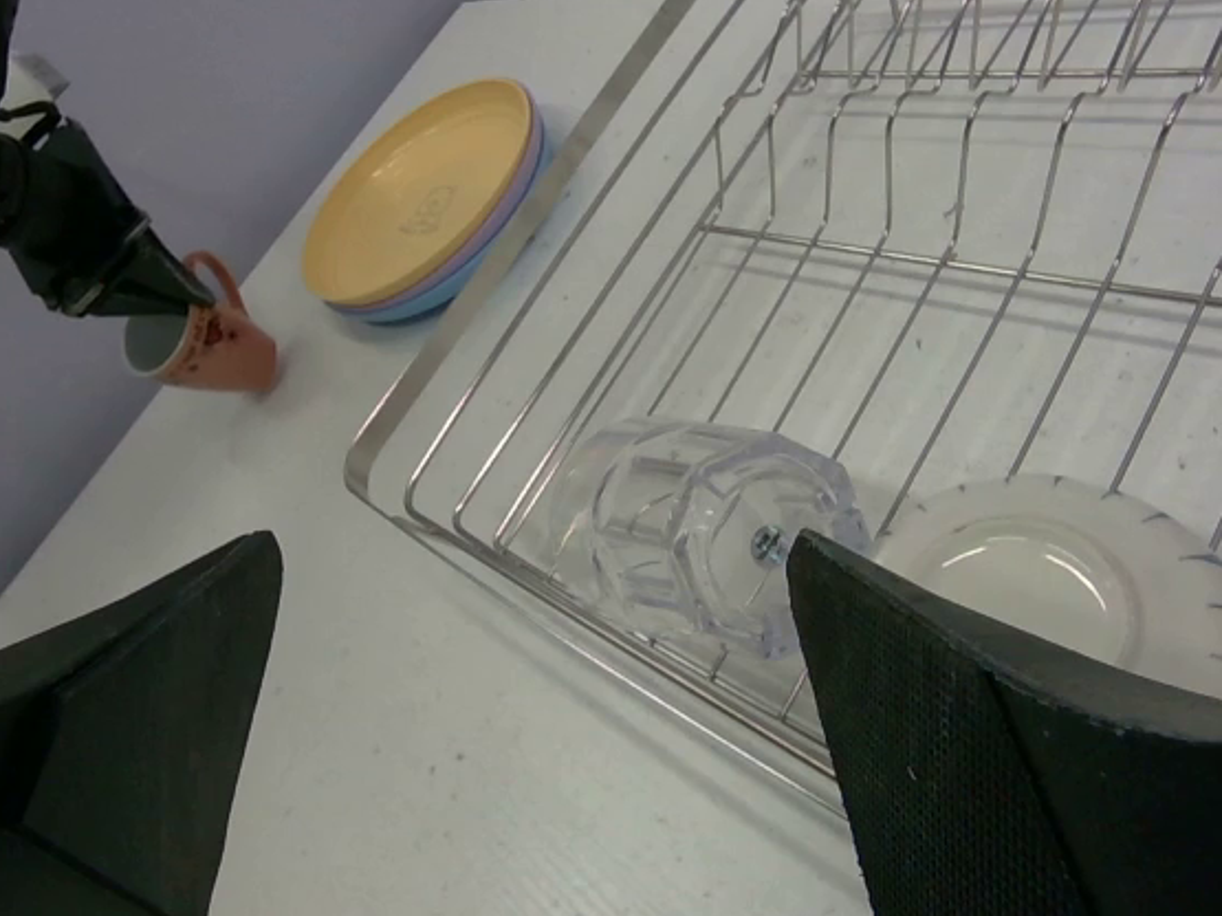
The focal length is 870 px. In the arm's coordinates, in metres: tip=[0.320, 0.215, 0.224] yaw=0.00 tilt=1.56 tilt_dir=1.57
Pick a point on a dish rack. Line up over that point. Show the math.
Dish rack: pixel (925, 249)
Going straight down, the gripper lands at: (861, 817)
Offset right in the picture: about 0.087 m
Offset up in the picture: about 0.230 m
Picture right, in the arm's axes = (cos(yaw), sin(yaw)) = (cos(0.00), sin(0.00)) = (1.000, 0.000)
Picture up, in the arm's axes = (-sin(yaw), cos(yaw)) = (0.000, 1.000)
Move = offset right * picture right + offset up * picture up = 0.087 * (1.000, 0.000) + 0.230 * (0.000, 1.000) = (0.087, 0.230) m
New position = tip + move = (0.320, 0.215) + (0.087, 0.230) = (0.407, 0.445) m
Distance to move = sqrt(0.087^2 + 0.230^2) = 0.246 m
Lined up before moving (within 0.02 m)? 0.246 >= 0.02, so no
